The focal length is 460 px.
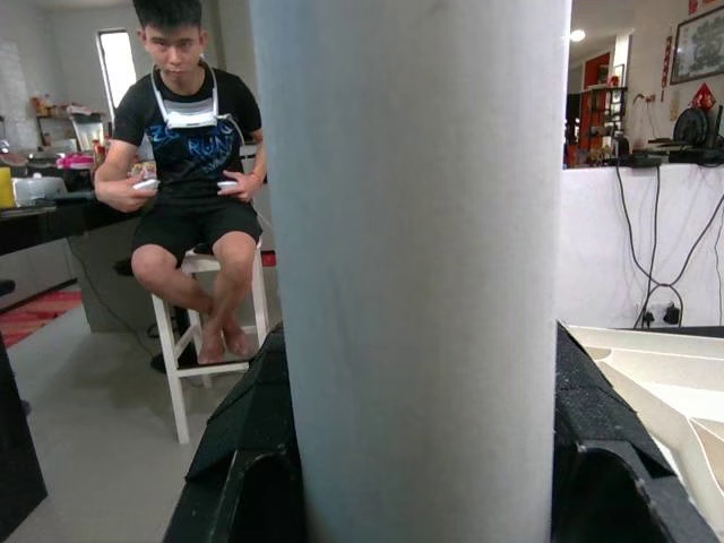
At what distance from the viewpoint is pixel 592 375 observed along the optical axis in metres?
0.07

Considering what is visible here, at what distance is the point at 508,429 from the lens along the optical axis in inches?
2.18

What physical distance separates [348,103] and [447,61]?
12mm

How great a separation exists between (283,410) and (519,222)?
41mm

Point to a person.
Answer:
(192, 171)

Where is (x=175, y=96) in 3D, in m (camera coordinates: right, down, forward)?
(-0.510, -0.472, 1.259)

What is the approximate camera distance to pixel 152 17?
1.07m

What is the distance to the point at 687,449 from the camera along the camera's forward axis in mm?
291

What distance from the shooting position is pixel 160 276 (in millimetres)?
1296

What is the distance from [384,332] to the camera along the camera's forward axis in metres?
0.05

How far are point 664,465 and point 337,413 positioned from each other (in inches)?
1.66

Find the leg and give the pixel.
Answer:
(419, 272)

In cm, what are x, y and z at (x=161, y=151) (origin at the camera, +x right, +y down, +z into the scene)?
(-57.6, -33.6, 131.6)

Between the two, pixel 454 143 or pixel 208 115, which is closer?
pixel 454 143

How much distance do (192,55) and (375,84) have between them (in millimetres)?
1284

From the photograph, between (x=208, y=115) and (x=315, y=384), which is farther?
(x=208, y=115)

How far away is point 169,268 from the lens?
1313 mm

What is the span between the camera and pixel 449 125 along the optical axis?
0.05 metres
